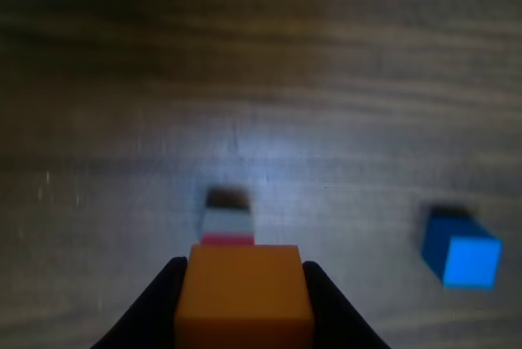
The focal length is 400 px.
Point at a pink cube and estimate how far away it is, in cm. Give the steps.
Pixel: (227, 220)
Edge pixels: (203, 226), (252, 226)
Size in pixels = 252 - 203 = 49 px
Actual size ~ 2.5 cm
Distance = focal length * actual size / size in pixels = 400 * 2.5 / 49 = 20.4 cm
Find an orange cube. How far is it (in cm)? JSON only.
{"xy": [242, 293], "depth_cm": 7.6}
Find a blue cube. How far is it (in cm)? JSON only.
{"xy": [461, 253], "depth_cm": 19.8}
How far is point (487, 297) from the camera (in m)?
0.234
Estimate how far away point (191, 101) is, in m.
0.206
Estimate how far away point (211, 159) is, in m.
0.213
